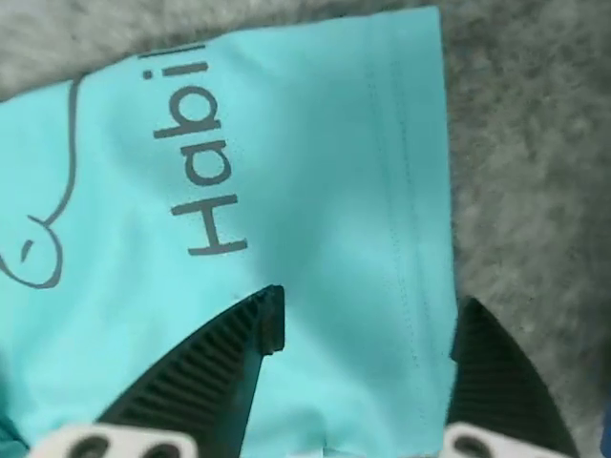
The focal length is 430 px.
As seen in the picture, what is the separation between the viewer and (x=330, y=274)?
13.9cm

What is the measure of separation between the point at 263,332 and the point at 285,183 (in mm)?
44

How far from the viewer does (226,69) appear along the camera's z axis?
120 mm

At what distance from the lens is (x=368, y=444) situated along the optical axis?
0.16 meters

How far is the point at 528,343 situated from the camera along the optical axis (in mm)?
157

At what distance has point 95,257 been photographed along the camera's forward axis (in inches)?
5.44

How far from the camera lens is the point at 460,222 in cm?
14.1

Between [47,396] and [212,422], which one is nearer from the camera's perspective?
[212,422]

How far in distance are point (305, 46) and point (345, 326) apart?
0.09m

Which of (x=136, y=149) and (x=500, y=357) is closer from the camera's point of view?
(x=500, y=357)

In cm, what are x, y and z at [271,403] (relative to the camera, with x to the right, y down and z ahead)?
(-1.6, 6.3, 15.6)

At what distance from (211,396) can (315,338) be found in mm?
61

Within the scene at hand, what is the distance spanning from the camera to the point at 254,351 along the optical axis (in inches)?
4.27

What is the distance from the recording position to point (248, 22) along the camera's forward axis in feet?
0.41

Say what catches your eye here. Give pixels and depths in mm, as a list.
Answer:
- hem (420,191): 131 mm

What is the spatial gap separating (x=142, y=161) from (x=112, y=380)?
0.08 m

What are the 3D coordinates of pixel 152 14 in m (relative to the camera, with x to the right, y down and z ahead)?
(-0.047, -0.062, 0.124)

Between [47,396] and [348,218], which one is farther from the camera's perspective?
[47,396]
